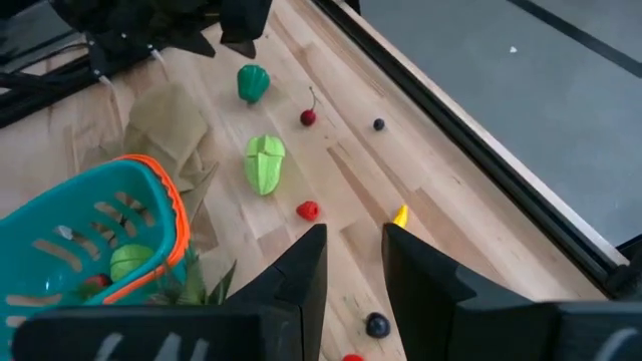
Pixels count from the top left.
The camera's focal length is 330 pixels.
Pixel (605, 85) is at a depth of 56 in.
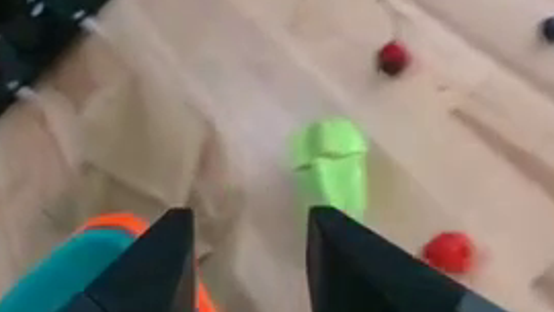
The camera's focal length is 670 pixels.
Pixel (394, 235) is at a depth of 17 in.
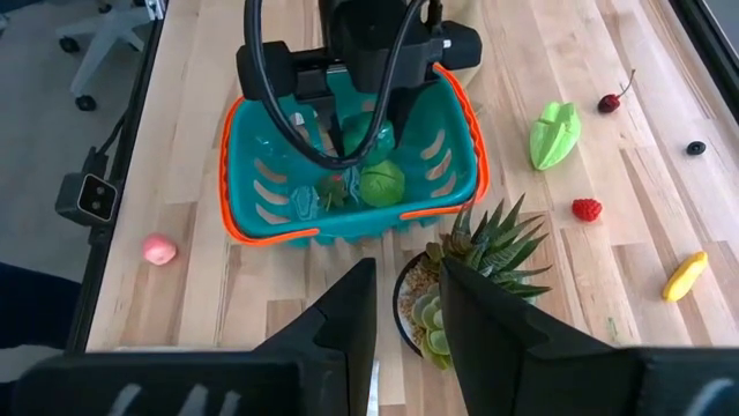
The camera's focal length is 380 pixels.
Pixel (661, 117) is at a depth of 17 in.
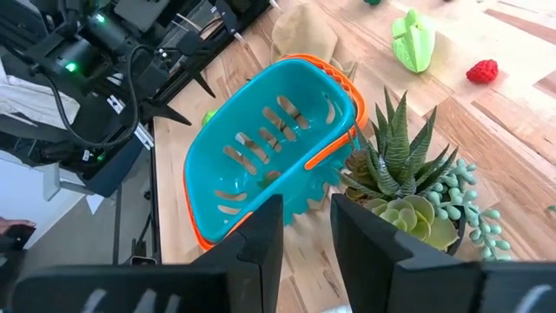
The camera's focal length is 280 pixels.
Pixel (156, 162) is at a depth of 24 in.
